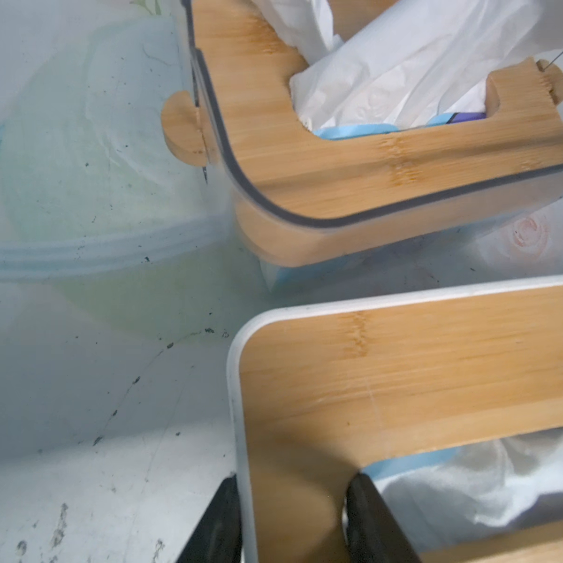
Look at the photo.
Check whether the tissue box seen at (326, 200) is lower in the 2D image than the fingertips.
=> No
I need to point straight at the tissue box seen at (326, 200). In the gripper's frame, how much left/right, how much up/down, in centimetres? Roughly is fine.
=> Right: 1cm and up: 7cm
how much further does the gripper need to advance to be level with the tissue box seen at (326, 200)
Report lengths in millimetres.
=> 56mm
